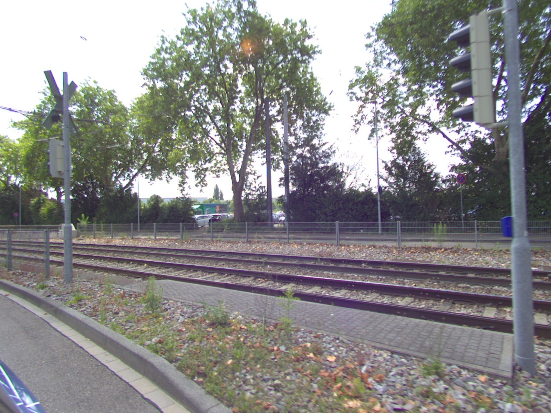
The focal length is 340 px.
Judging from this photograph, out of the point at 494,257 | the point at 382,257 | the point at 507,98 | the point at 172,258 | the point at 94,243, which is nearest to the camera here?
the point at 507,98

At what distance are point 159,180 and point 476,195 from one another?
3396 centimetres

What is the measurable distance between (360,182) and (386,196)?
9.07 ft

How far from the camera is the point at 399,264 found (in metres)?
11.1

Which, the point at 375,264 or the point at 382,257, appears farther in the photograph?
the point at 382,257

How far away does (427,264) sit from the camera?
35.8ft

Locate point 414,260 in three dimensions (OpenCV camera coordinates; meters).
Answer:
(4.79, 1.80, 11.86)

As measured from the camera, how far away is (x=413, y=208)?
2193 centimetres

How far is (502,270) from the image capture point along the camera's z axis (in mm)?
8382

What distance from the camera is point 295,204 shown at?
87.8 ft

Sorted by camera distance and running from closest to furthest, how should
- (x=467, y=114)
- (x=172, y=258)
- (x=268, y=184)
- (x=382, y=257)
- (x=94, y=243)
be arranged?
(x=467, y=114) < (x=382, y=257) < (x=172, y=258) < (x=94, y=243) < (x=268, y=184)

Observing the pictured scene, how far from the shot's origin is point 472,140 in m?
22.4

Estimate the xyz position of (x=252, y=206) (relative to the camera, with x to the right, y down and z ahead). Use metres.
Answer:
(-1.96, 0.00, 29.97)

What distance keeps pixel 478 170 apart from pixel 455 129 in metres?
2.74

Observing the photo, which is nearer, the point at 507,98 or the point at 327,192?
the point at 507,98

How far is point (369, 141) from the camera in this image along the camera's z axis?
2406 cm

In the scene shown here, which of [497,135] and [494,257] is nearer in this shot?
[494,257]

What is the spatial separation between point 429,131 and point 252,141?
1548cm

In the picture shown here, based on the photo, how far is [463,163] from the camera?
20342 millimetres

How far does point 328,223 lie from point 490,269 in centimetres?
1667

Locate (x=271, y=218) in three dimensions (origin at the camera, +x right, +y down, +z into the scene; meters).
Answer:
(-0.36, 1.02, 29.62)

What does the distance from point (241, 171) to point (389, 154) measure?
15.6m

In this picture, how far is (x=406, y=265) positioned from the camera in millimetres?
10960
